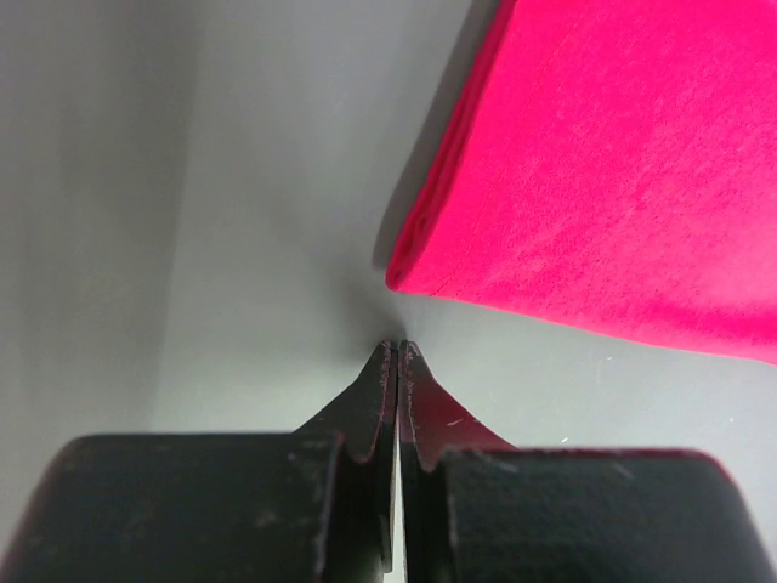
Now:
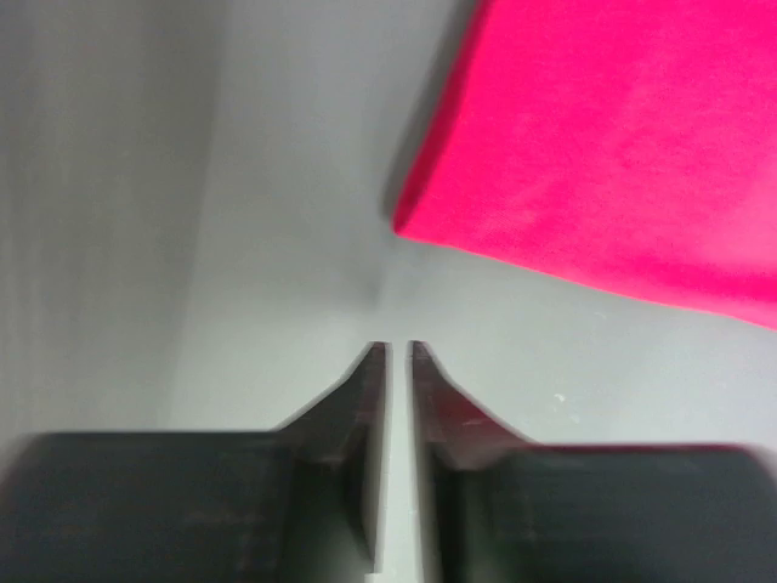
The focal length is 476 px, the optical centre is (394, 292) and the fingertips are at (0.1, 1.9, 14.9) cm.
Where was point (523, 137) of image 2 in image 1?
[533, 183]
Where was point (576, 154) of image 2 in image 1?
[587, 199]
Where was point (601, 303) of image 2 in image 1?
[607, 347]
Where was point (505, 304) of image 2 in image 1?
[507, 352]
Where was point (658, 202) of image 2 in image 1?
[672, 244]
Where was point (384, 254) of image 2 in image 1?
[377, 310]
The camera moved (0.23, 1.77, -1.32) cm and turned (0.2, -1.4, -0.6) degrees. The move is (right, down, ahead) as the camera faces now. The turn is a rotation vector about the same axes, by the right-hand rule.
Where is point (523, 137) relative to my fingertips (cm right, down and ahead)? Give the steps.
In image 1: (533, 183)
Lens distortion: small
With the camera's turn undone = (533, 183) rotated by (-0.2, 1.4, 0.6) degrees = (547, 185)
Shift in y = 185 - 137 = 48 px
Pixels from centre = 185 - 292 = -107 px
Depth = (focal length * move down - pixels from centre * move ahead) / shift = (476 * 1.77 - (-107) * (-1.32)) / 48 = (842.52 - 141.24) / 48 = 701.28 / 48 = 14.6 cm
Right of the camera = (x - centre x) * depth / focal length = (523 - 394) * 14.6 / 476 = 4.0 cm
Down from the camera = (y - centre y) * depth / focal length = (137 - 292) * 14.6 / 476 = -4.8 cm
Offset = (right, down, depth) - fingertips = (4.0, -4.8, 14.6) - (0.1, 1.9, 14.9) = (3.9, -6.7, -0.3) cm
Between the fingers? no
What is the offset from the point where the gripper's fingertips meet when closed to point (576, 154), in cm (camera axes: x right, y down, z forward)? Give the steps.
In image 1: (587, 199)
Lens distortion: small
With the camera's turn undone = (587, 199) rotated by (-0.2, 1.4, 0.6) degrees = (602, 202)
Shift in y = 202 - 154 = 48 px
Pixels from centre = 202 - 292 = -90 px
Depth = (focal length * move down - pixels from centre * move ahead) / shift = (476 * 1.77 - (-90) * (-1.32)) / 48 = (842.52 - 118.8) / 48 = 723.72 / 48 = 15.1 cm
Right of the camera = (x - centre x) * depth / focal length = (576 - 394) * 15.1 / 476 = 5.8 cm
Down from the camera = (y - centre y) * depth / focal length = (154 - 292) * 15.1 / 476 = -4.4 cm
Offset = (right, down, depth) - fingertips = (5.8, -4.4, 15.1) - (0.1, 1.9, 14.9) = (5.7, -6.3, 0.2) cm
Between the fingers? no
